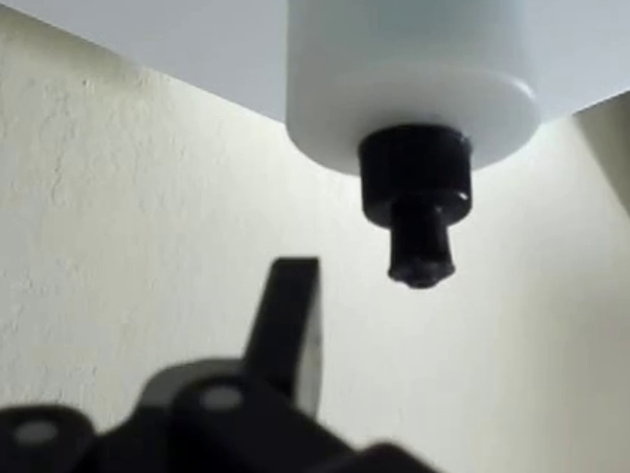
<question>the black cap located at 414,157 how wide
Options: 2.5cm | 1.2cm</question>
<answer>2.5cm</answer>
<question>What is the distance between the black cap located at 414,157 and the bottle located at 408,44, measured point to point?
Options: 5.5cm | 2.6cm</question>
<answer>2.6cm</answer>
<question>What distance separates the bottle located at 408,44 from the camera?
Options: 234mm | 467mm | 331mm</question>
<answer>234mm</answer>
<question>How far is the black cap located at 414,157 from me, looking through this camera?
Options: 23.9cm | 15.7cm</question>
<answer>23.9cm</answer>
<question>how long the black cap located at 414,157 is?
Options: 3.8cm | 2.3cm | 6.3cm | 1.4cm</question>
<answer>3.8cm</answer>
